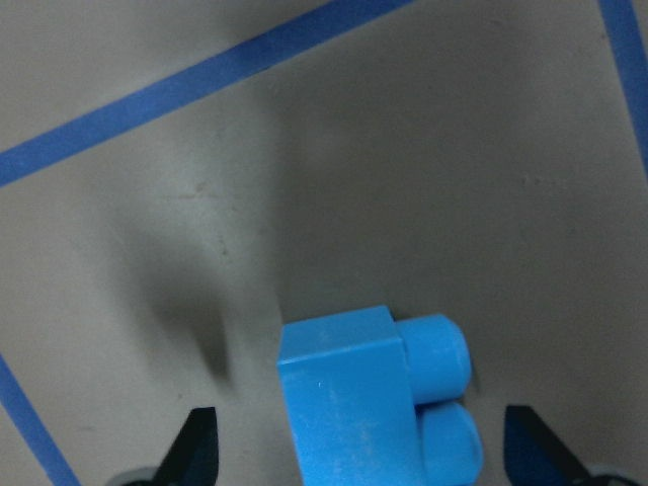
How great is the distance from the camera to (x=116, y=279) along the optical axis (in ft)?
0.53

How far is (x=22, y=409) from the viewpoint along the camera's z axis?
17.1 cm

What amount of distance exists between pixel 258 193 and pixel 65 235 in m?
0.07

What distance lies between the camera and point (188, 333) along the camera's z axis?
0.17m

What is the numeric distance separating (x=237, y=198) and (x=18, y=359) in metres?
0.10

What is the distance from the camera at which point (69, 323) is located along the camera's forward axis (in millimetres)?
164

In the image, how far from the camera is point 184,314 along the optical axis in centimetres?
16.5

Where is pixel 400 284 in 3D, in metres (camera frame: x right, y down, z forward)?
(0.026, 0.014, 0.164)

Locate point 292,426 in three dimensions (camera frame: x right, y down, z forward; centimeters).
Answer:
(-1.0, 5.4, 14.0)

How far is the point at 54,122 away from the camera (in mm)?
151

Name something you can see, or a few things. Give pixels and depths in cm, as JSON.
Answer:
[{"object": "block", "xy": [365, 394], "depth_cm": 13.9}]

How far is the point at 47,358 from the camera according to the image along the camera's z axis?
0.17m

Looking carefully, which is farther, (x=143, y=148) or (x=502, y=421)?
(x=502, y=421)

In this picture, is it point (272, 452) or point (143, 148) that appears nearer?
point (143, 148)

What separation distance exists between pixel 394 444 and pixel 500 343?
5.6 centimetres

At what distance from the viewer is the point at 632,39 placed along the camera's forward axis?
0.487 feet
